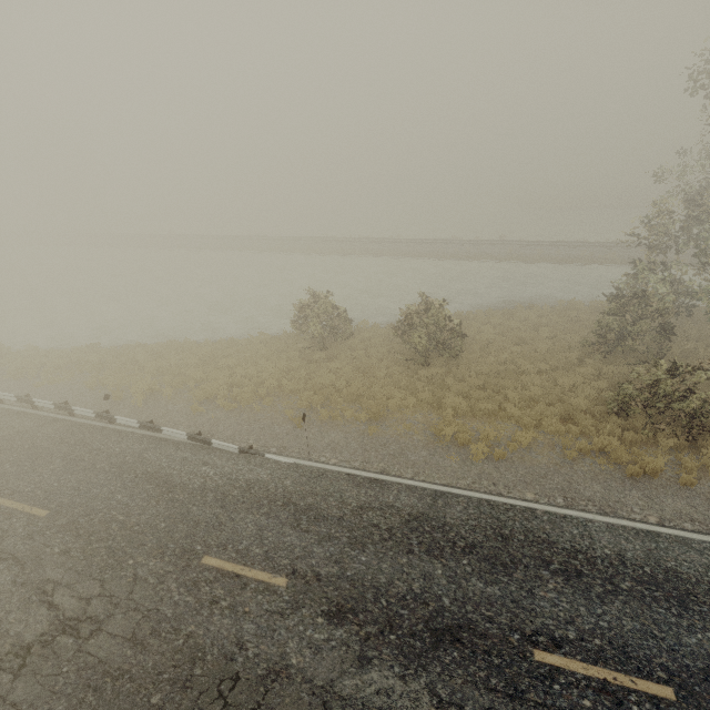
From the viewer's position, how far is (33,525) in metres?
9.70

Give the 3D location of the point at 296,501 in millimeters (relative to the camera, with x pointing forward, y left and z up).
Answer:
(10047, 1648, -4160)

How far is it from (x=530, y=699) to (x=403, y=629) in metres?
2.36

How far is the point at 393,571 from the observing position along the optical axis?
820cm

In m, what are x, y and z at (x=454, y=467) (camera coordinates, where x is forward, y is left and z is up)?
(11.21, -3.14, -3.56)

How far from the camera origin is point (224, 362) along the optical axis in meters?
17.5

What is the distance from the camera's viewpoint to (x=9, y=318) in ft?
86.0

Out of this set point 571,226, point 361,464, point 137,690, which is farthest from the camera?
point 571,226

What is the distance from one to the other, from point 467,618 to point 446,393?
7908mm

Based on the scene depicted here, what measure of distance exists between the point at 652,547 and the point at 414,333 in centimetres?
993

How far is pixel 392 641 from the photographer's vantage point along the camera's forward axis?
7023 millimetres

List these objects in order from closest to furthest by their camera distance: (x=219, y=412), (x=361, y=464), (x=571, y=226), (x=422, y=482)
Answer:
1. (x=422, y=482)
2. (x=361, y=464)
3. (x=219, y=412)
4. (x=571, y=226)

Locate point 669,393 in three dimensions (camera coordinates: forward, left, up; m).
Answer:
(11.45, -10.14, -1.23)

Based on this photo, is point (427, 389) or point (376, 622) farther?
point (427, 389)

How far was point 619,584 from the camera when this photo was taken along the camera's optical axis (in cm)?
779

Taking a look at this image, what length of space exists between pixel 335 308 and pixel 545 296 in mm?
15868

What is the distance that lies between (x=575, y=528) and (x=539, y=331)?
12.3 meters

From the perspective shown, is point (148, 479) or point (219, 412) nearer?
point (148, 479)

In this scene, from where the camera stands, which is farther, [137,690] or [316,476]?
[316,476]
